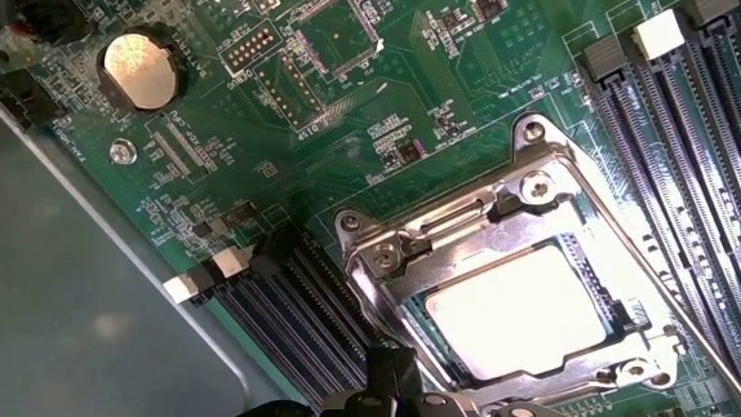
[INFO] object width the coin battery near [141, 67]: 2.0 centimetres
[INFO] the green motherboard near [328, 85] distance to camera: 13.2 centimetres
[INFO] the cpu near [523, 307] width estimate: 4.3 centimetres
[INFO] the socket near [507, 266] range from camera: 14.0 centimetres
